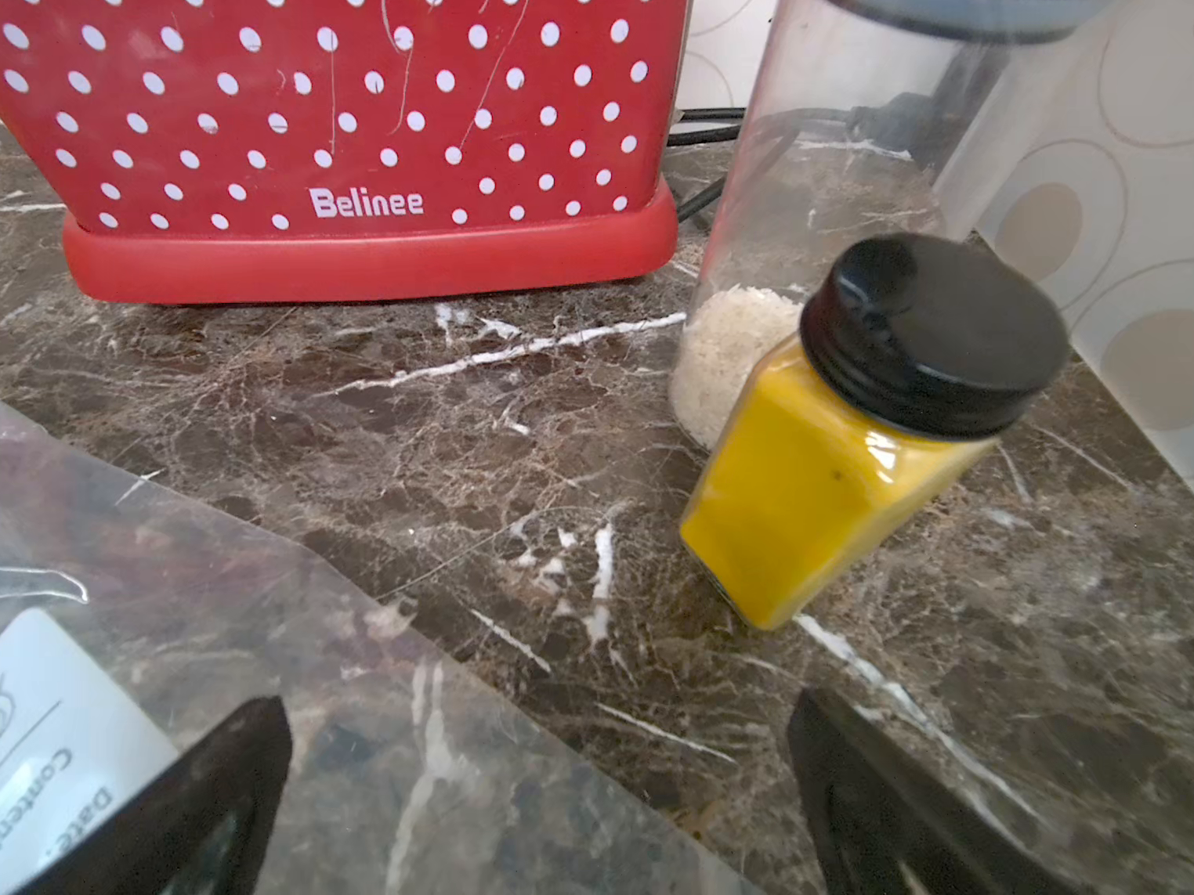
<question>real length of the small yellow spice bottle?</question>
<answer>about 4.1 in</answer>
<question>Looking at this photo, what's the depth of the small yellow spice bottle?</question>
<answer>about 3.7 in</answer>
